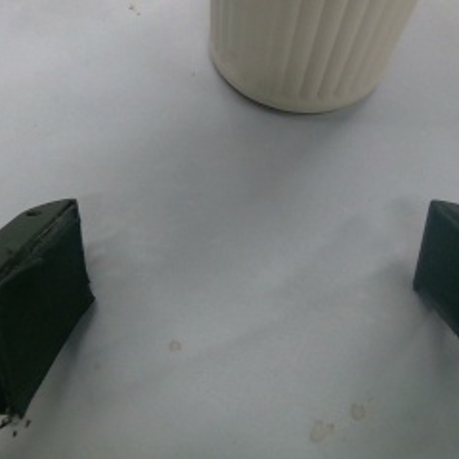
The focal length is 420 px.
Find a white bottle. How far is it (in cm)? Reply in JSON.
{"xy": [301, 50], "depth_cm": 10.6}
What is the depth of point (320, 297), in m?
0.102
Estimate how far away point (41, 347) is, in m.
0.074
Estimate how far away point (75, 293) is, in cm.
8.7
